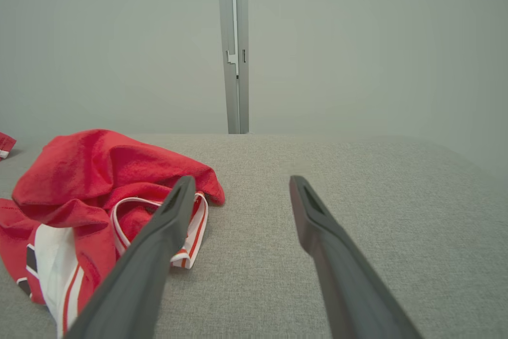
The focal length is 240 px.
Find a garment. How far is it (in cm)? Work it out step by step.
Location: (99, 180)
Edge pixels: (5, 265), (199, 162)
Apparent span = √((199 − 5)² + (265 − 162)²) = 220 px
Real span ≈ 21.2 cm
Depth = focal length × real span / apparent span = 240 × 21.2 / 220 = 23.1 cm
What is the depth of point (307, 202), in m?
0.091
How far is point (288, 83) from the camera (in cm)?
68.7
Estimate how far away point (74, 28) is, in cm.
66.5
